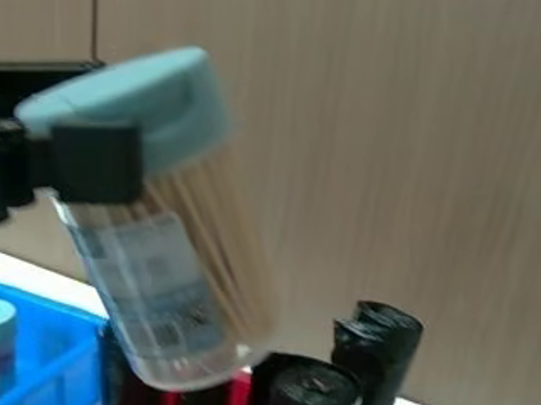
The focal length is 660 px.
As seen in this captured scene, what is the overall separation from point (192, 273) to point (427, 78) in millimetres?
441

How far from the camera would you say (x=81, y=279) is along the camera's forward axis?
2.553 ft

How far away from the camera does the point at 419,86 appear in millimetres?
562

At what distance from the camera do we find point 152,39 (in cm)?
66.5

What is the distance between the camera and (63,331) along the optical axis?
1.851ft

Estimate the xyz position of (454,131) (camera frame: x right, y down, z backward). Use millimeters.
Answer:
(151, -57, -558)

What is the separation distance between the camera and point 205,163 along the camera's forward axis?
154mm

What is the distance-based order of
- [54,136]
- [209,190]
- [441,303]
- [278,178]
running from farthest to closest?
1. [278,178]
2. [441,303]
3. [209,190]
4. [54,136]

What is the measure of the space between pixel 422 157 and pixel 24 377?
15.54 inches

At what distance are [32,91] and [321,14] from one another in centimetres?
42.5

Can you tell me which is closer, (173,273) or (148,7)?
(173,273)

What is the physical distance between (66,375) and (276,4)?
1.193ft

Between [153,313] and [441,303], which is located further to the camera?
[441,303]

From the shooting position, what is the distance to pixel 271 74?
0.618m

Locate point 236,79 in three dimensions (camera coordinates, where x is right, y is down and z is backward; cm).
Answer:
(-3.3, -11.4, -63.5)

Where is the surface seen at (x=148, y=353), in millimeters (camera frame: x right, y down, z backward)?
(-32, 39, -168)

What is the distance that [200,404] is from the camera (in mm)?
468

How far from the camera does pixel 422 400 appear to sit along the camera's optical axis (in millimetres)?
626

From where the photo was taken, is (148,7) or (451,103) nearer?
(451,103)

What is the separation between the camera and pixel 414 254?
23.51 inches

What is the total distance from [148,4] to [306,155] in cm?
21.6

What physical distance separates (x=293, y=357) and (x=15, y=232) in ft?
1.837

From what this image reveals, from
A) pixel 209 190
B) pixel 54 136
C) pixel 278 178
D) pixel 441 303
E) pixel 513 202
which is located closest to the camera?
pixel 54 136
